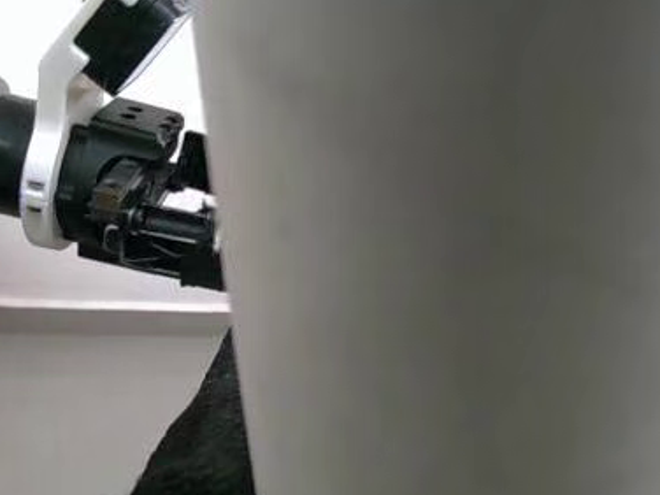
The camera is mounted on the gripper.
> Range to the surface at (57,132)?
about 27.4 cm
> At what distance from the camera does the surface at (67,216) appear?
about 28.1 cm
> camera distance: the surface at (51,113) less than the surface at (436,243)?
no
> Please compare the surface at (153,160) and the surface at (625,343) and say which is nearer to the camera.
the surface at (625,343)
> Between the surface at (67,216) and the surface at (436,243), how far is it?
about 25.4 cm
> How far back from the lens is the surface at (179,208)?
about 27.9 cm
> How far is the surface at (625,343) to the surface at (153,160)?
about 24.9 cm
